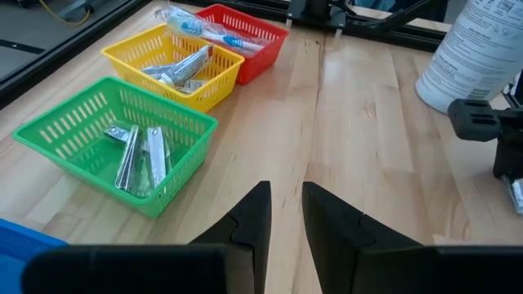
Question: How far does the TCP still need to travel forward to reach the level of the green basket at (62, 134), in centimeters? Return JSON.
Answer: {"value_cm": 16.3}

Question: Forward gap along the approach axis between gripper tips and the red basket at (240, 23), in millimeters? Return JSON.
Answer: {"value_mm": 411}

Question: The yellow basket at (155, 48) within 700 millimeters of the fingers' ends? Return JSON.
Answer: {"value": true}

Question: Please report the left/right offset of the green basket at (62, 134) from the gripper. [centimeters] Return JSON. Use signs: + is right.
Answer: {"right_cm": -21.9}

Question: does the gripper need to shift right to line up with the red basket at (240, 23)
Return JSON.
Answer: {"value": false}

